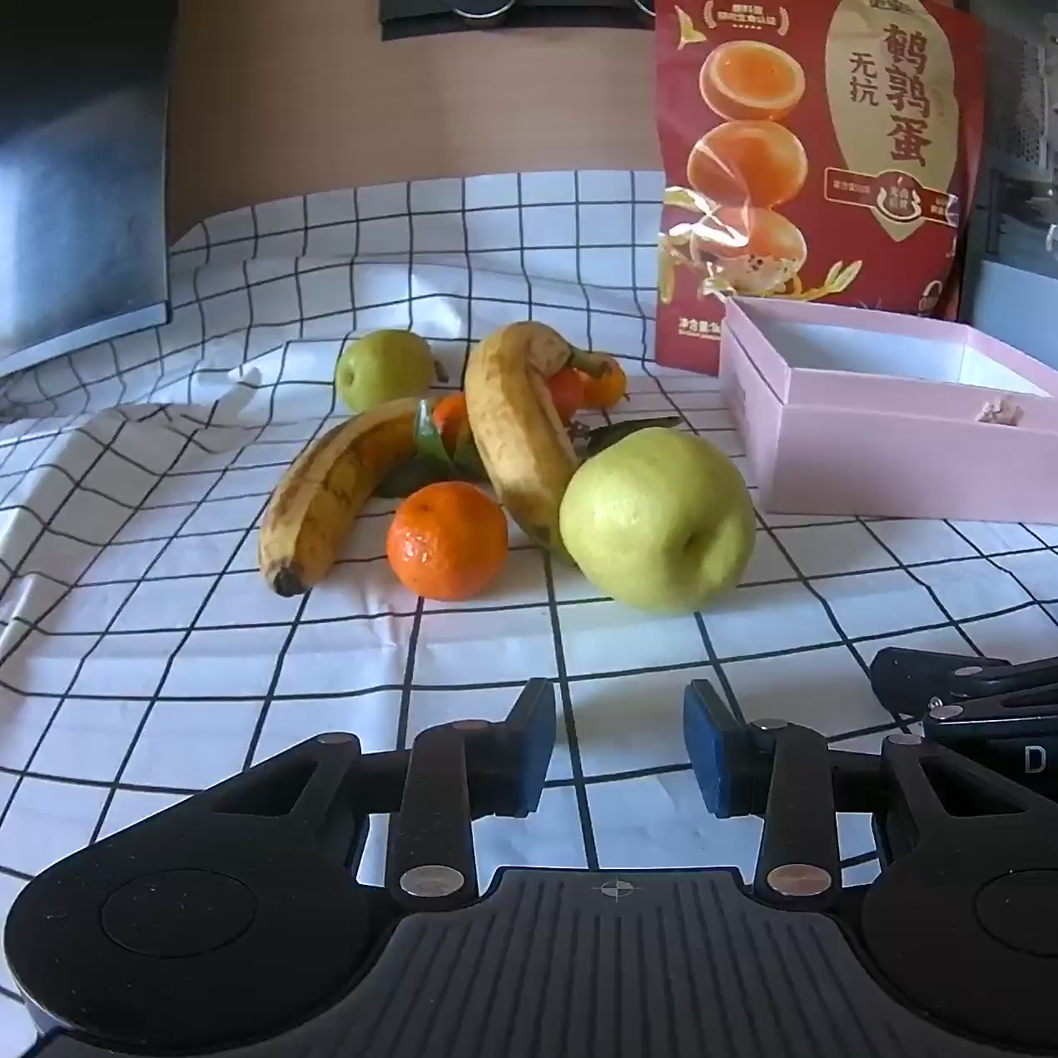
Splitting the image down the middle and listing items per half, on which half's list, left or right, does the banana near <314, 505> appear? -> left
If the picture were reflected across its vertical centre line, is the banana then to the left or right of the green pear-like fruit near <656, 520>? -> right
